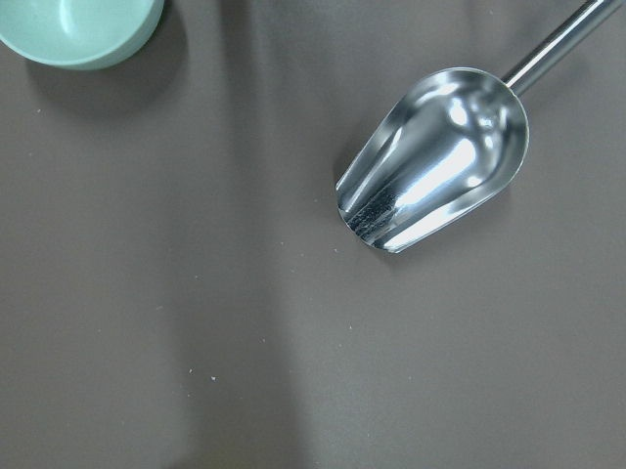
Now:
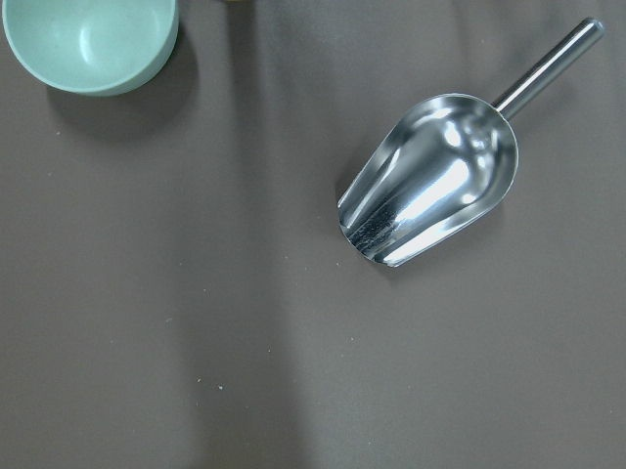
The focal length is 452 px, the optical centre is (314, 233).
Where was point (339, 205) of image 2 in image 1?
[338, 188]
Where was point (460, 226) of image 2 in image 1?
[465, 210]
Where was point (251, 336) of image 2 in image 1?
[245, 325]
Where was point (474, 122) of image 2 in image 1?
[482, 99]
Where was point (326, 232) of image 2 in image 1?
[323, 216]
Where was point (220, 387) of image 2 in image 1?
[213, 378]
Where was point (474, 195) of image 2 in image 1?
[481, 178]
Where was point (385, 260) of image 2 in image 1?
[386, 246]
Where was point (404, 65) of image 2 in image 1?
[407, 38]
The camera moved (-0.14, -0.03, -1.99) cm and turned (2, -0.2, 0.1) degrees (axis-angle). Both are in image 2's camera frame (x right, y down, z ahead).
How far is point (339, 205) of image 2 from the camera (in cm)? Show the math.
In image 1: (338, 188)
Lens distortion: small
With the camera's turn undone = (338, 188) rotated by (-2, 0.2, -0.1) degrees = (339, 204)
Disparity in y = 204 − 205 = -1 px, too small to triangulate
Estimated depth ≈ 38.2 cm
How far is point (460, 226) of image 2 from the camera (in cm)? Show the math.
In image 1: (465, 210)
Lens distortion: small
With the camera's turn undone = (465, 210) rotated by (-2, 0.2, -0.1) degrees = (467, 226)
Disparity in x = 467 − 460 = 7 px, too small to triangulate
Estimated depth ≈ 36.2 cm
